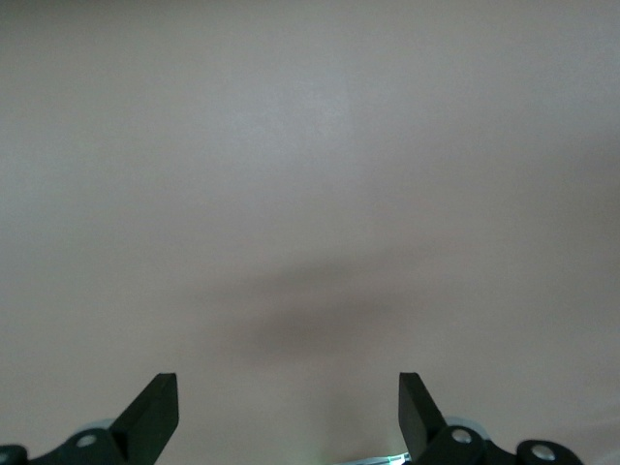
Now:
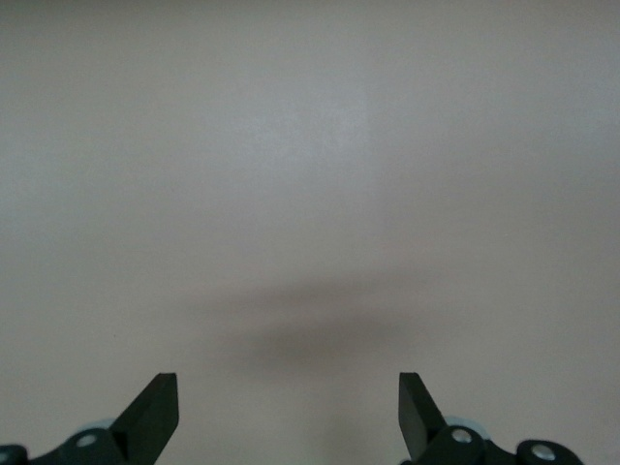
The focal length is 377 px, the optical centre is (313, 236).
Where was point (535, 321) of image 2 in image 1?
[519, 294]
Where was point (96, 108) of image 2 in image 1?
[84, 112]
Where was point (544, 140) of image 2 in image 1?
[522, 120]
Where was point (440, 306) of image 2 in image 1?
[428, 285]
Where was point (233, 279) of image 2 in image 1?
[229, 270]
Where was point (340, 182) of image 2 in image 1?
[326, 171]
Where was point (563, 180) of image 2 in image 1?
[541, 158]
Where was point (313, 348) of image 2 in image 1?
[309, 331]
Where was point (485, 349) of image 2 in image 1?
[474, 323]
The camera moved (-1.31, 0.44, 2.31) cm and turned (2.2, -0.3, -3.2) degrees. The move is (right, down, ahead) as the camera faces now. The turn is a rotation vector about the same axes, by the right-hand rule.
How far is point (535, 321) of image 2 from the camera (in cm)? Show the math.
In image 1: (519, 294)
Lens distortion: small
Without the rotation = (519, 294) rotated by (-2.2, 0.3, 3.2) degrees = (519, 321)
Parallax in x = 519 - 535 = -16 px
Pixels from centre = 519 - 313 = 206 px
Depth = (focal length · move right - pixels from centre · move ahead) / parallax = (377 · (-1.31) - 206 · 2.31) / (-16) = (-493.87 - 475.86) / (-16) = -969.73 / (-16) = 60.6 cm
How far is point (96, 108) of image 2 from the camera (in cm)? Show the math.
In image 1: (84, 112)
Lens distortion: small
Without the rotation = (84, 112) rotated by (-2.2, 0.3, 3.2) degrees = (96, 116)
Parallax in y = 116 - 108 = 8 px, too small to triangulate
Estimated depth ≈ 56.8 cm
